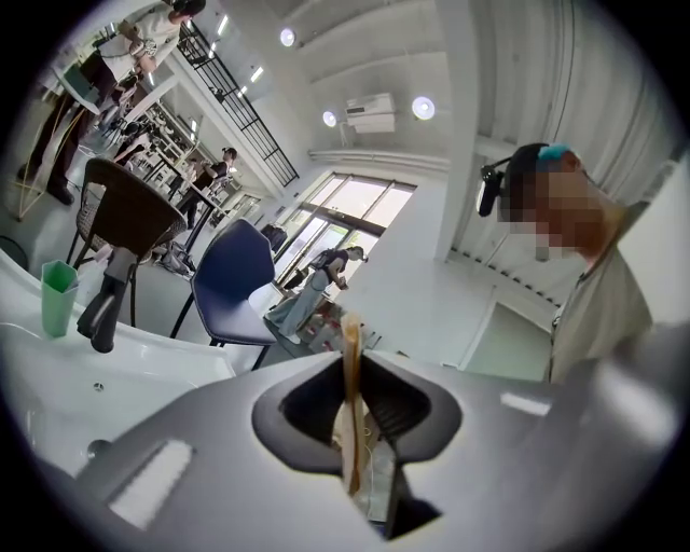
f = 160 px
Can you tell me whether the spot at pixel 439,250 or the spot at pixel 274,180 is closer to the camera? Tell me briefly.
the spot at pixel 439,250

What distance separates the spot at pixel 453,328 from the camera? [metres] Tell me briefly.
Roughly 2.22 m.

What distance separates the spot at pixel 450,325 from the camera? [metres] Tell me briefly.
Looks like 2.26 m.

